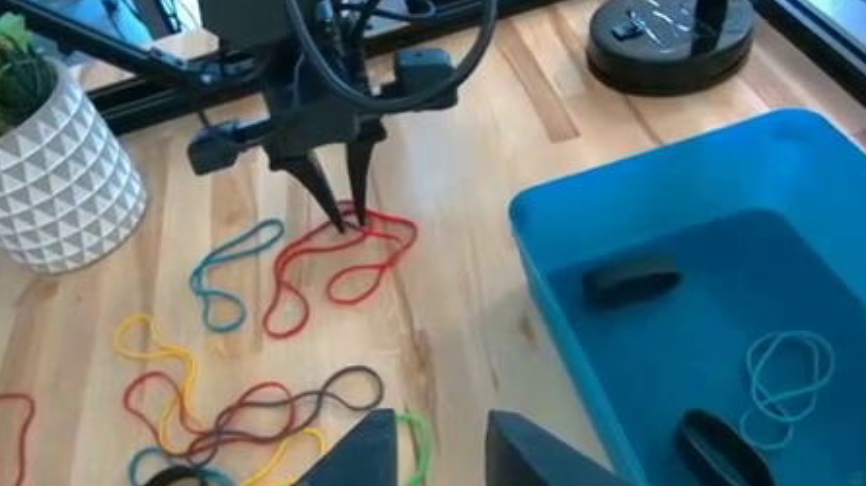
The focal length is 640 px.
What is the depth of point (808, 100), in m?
0.46
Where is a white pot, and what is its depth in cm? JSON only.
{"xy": [47, 185], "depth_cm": 47.3}
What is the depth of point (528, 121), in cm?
51.7
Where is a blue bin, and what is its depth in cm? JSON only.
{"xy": [808, 247], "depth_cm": 38.2}
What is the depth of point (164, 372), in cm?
44.2
